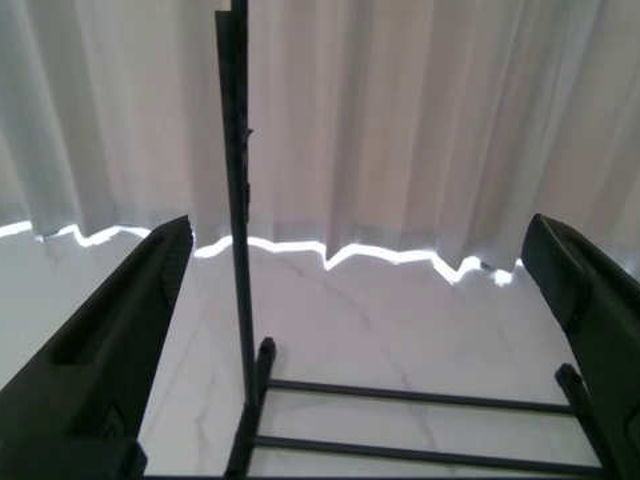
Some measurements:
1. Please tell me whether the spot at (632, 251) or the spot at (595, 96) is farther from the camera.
Of the spot at (632, 251) and the spot at (595, 96), the one farther from the camera is the spot at (632, 251).
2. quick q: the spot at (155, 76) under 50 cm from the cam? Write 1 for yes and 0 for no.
0
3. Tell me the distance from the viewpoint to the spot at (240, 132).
In camera coordinates, the spot at (240, 132) has a depth of 54.0 cm.
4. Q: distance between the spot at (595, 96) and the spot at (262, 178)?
Measured point to point, the spot at (595, 96) and the spot at (262, 178) are 95.1 cm apart.
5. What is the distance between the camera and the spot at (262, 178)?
The z-distance from the camera to the spot at (262, 178) is 134.4 cm.
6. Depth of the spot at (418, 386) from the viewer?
The image puts the spot at (418, 386) at a depth of 100.4 cm.
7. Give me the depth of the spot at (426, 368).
The spot at (426, 368) sits 104.9 cm from the camera.
